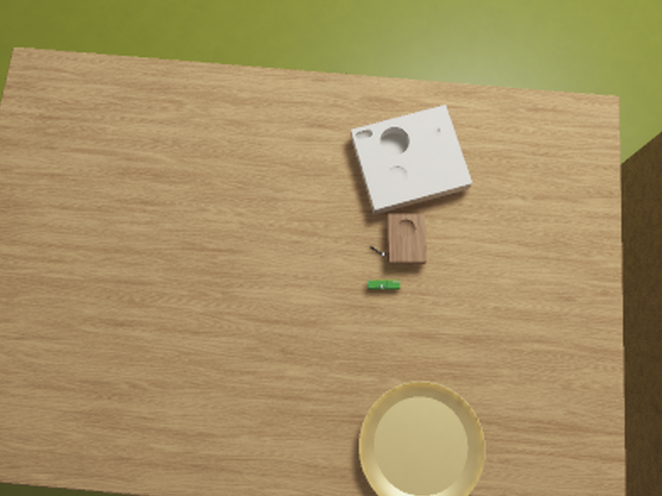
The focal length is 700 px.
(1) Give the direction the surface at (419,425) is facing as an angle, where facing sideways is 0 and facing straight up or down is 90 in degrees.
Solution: About 90 deg.
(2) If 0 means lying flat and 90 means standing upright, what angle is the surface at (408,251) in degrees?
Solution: About 0 deg.
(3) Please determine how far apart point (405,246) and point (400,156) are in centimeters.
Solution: About 15.2 centimetres.
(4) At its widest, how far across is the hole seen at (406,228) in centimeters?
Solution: About 3.1 centimetres.
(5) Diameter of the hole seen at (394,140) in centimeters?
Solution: About 5.0 centimetres.
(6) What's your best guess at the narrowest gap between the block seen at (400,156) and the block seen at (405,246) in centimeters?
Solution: About 1.1 centimetres.
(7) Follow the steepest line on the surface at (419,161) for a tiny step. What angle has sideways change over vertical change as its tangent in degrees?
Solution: About 90 deg.
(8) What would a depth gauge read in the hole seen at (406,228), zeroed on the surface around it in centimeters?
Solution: About 0.8 centimetres.
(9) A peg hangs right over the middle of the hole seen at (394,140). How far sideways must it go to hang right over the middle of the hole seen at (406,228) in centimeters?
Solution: About 15.1 centimetres.
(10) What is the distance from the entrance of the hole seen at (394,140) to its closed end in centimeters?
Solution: About 3.0 centimetres.
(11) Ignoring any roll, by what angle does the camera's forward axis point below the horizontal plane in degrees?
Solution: About 79 deg.
